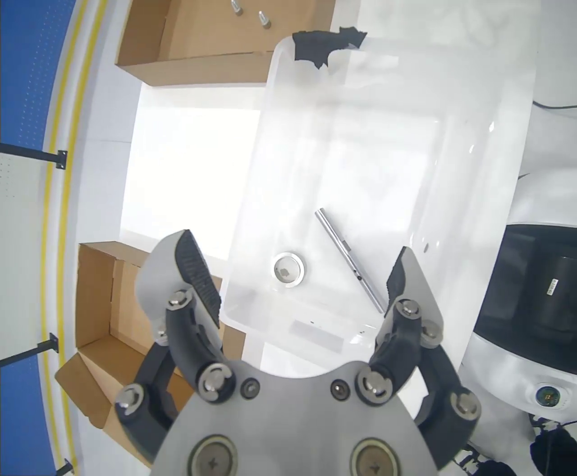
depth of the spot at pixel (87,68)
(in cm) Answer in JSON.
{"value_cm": 123.4}
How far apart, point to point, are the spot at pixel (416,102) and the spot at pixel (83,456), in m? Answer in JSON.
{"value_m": 2.993}
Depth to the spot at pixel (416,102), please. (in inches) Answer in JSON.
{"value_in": 9.5}
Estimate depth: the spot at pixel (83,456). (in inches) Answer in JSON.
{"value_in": 60.3}
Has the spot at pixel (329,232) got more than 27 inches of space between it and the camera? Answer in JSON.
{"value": false}
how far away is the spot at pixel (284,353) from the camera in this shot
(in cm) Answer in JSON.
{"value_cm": 32.2}
